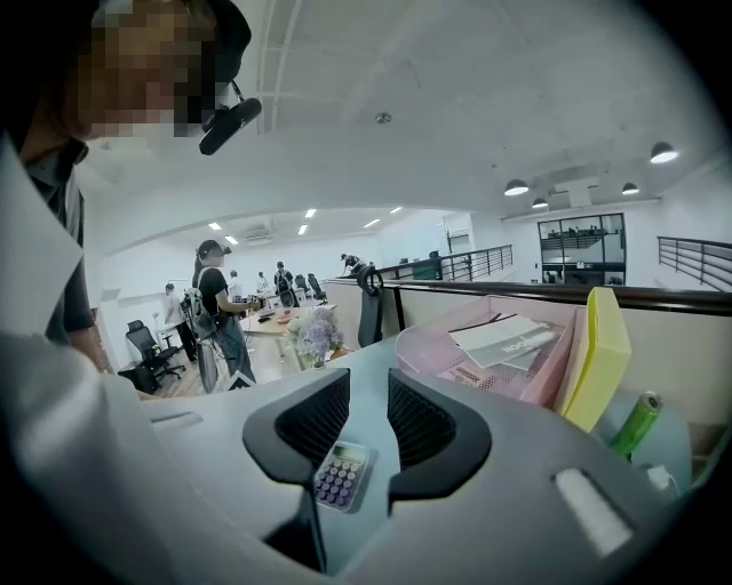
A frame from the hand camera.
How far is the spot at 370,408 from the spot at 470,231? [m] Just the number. 5.68
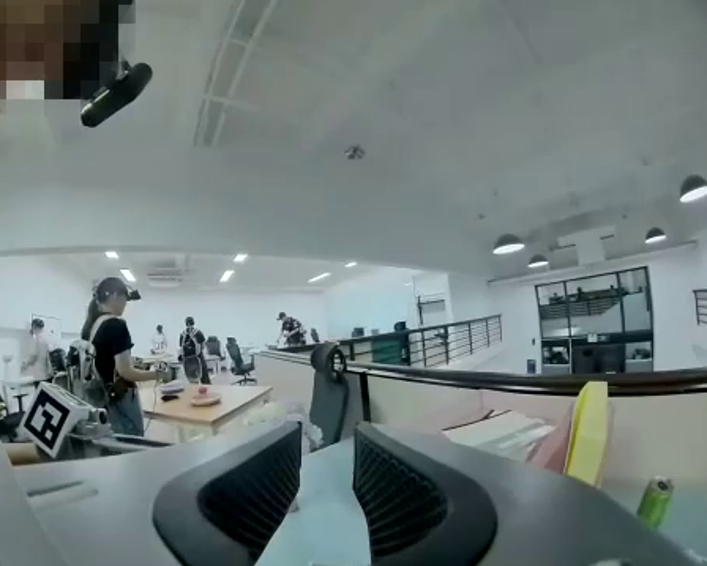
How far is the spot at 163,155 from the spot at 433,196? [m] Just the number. 4.10
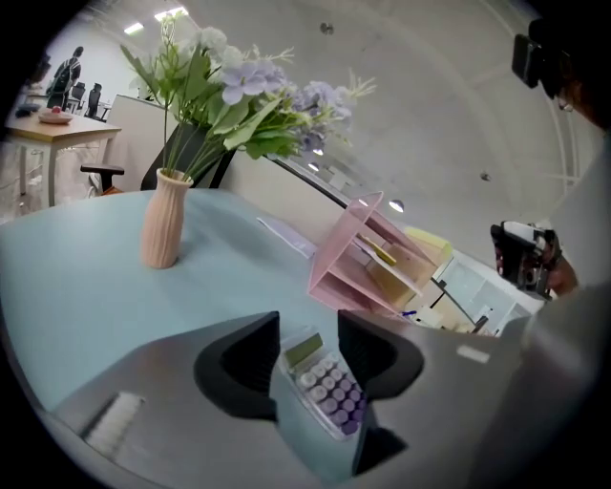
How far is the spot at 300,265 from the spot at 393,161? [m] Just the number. 4.83
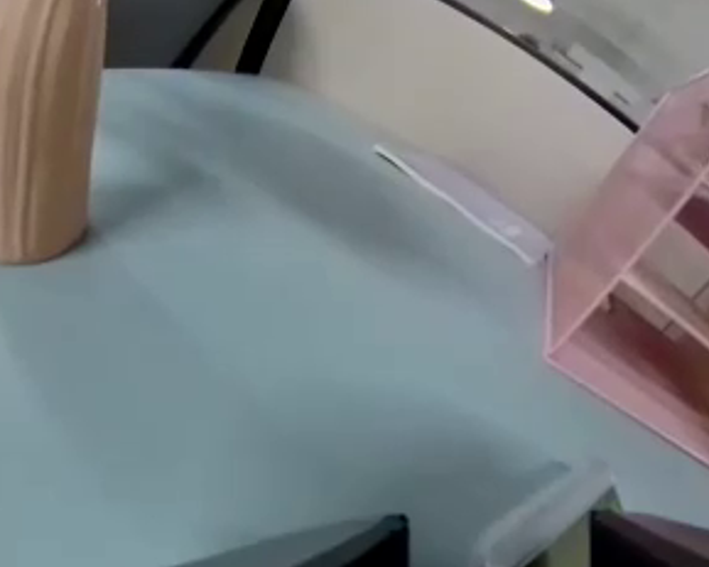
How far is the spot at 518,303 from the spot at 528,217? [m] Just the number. 0.37
